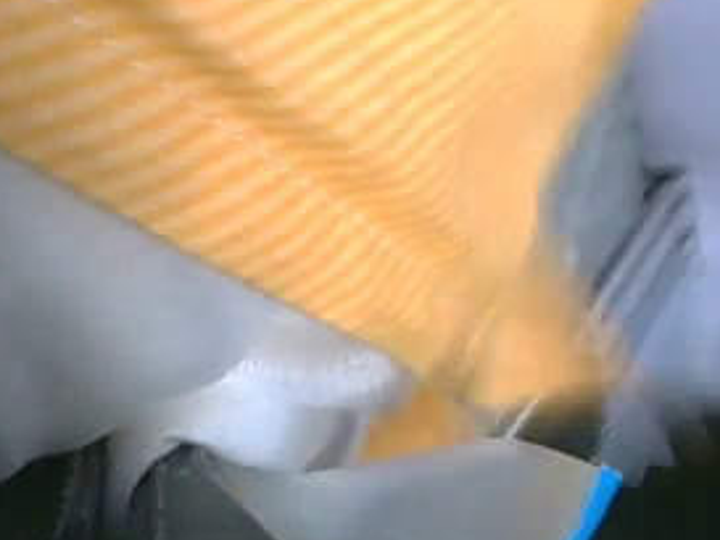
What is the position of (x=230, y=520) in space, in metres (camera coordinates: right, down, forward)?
(-0.012, 0.023, 0.093)

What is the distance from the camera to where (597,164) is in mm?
686

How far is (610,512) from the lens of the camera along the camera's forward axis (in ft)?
0.643

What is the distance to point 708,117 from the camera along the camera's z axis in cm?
72.5

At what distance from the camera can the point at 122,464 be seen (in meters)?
0.108

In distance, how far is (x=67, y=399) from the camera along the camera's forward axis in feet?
0.371

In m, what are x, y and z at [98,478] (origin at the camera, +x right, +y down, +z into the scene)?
(-0.027, 0.021, 0.103)

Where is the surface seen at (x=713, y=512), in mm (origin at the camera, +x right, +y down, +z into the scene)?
(58, 41, 186)

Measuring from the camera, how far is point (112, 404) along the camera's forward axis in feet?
0.387

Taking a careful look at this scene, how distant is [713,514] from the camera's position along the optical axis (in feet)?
0.609

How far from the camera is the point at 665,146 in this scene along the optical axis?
751mm

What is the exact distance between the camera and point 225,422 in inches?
5.19
